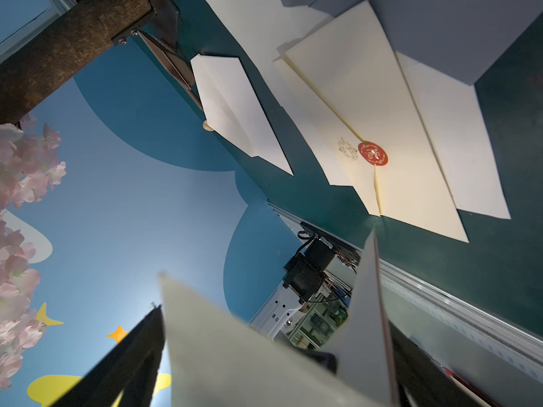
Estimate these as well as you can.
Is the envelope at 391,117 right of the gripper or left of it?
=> Right.
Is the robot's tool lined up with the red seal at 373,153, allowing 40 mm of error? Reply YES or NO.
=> NO.
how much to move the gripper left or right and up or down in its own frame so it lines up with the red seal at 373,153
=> 10.8 cm right, then 2.1 cm up.
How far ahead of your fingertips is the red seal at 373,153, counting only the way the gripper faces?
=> 15.2 cm.
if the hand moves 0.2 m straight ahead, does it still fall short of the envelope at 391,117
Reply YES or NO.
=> NO.
